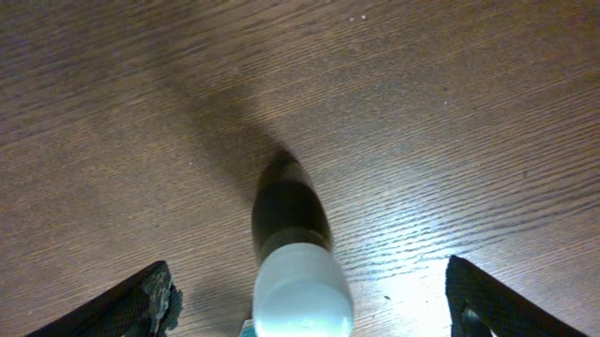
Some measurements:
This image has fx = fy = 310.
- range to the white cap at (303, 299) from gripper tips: 13 millimeters.
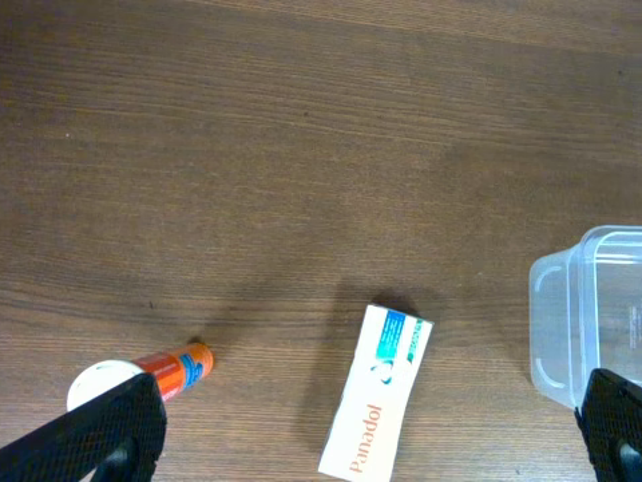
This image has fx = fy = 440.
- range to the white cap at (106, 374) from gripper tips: 156 millimeters.
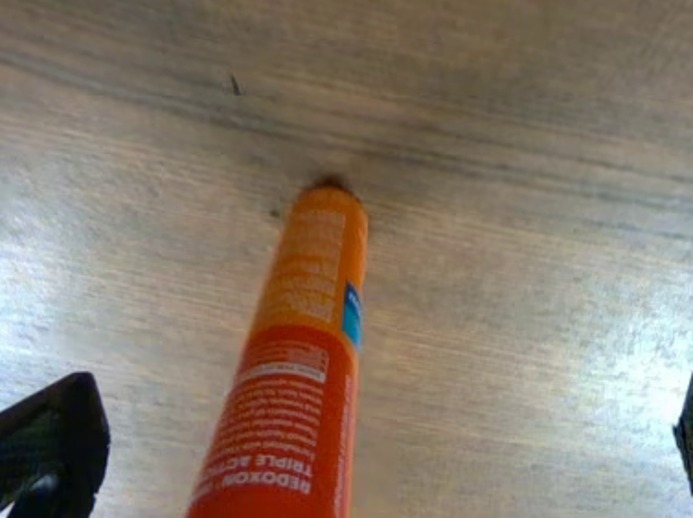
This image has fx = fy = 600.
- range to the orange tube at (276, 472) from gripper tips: 23 millimeters.
